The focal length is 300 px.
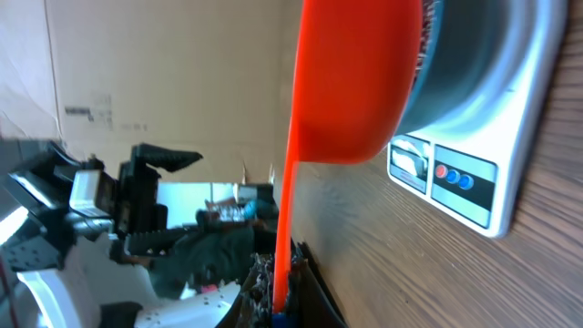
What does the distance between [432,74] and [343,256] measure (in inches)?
16.36

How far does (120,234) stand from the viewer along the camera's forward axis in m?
0.36

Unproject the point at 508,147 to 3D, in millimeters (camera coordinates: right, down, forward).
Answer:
(155, -11, 207)

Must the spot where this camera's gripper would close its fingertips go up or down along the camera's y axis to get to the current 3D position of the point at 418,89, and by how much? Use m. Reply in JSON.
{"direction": "up", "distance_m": 0.079}

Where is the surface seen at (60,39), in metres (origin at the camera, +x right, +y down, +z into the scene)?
(-0.605, -0.327, 0.775)

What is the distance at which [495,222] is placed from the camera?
0.734 feet

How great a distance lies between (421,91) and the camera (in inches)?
7.05

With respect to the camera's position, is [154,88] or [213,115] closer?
[154,88]

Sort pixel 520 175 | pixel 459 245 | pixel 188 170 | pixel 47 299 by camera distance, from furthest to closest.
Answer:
pixel 188 170 → pixel 47 299 → pixel 459 245 → pixel 520 175

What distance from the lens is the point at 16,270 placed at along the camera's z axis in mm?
395

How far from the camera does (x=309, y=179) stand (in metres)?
0.72

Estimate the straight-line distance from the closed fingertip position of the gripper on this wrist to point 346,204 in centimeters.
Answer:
43.2

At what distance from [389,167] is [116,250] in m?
0.35

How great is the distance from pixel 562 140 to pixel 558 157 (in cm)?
1.1

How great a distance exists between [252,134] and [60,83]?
571 mm

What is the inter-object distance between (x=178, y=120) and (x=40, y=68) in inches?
14.63

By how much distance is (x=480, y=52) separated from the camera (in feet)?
0.61

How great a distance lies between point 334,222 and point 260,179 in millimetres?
594

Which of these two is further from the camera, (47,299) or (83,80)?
(83,80)

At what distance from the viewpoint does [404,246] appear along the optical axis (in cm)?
35.9

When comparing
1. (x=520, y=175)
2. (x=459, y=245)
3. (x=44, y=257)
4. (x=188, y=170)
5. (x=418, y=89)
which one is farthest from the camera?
(x=188, y=170)

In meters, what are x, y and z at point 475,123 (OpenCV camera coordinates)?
(0.146, -0.031, 0.230)

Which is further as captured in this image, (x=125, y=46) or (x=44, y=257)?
(x=125, y=46)

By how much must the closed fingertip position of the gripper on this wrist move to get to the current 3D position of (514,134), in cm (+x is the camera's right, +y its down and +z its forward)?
(15.7, -5.5, 10.9)

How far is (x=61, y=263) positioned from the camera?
0.41 meters

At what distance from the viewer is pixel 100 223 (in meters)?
0.37

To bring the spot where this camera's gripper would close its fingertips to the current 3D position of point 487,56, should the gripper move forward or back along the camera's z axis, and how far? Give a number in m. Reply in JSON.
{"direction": "forward", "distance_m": 0.098}
